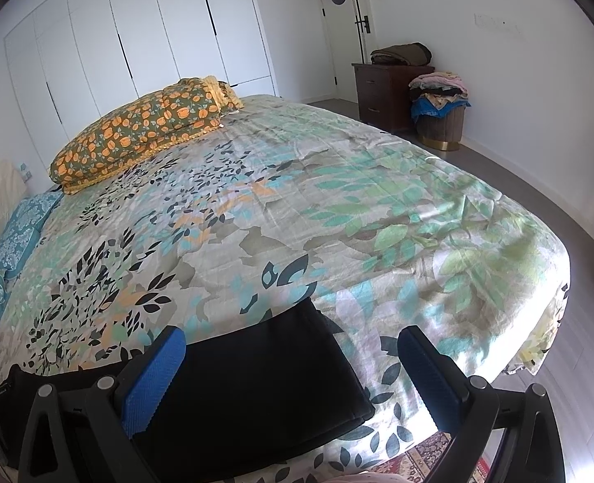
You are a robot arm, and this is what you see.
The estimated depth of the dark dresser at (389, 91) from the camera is 137.0 centimetres.
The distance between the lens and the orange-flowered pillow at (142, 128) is 83.2 centimetres.
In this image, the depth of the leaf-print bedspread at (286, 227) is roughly 40.4 centimetres.
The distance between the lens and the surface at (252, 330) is 25.1 centimetres.
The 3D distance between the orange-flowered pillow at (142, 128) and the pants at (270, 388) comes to 106.9 centimetres.
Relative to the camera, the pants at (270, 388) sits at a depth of 19.9 centimetres.
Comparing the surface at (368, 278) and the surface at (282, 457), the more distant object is the surface at (368, 278).
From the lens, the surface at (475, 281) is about 24.4 centimetres away.
